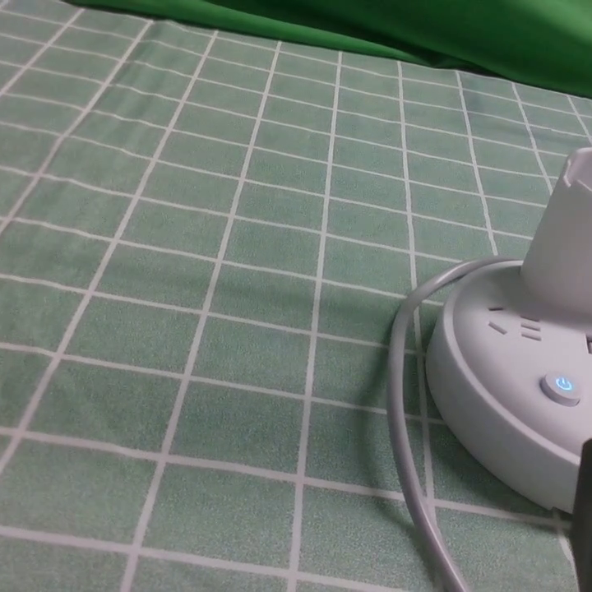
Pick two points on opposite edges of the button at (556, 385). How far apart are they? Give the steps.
Physical span ≈ 1.5 cm
Endpoints: (542, 379), (580, 397)
Span in pixels = √((580 − 542)² + (397 − 379)²) = 42 px
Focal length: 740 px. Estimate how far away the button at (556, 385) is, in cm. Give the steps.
Distance from the camera = focal length × physical span / span in pixels = 740 × 1.5 / 42 = 26.4 cm
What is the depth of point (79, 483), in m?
0.255
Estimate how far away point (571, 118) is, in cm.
60.1
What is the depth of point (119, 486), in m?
0.258
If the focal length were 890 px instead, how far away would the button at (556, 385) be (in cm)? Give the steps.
Distance from the camera = focal length × physical span / span in pixels = 890 × 1.5 / 42 = 31.8 cm
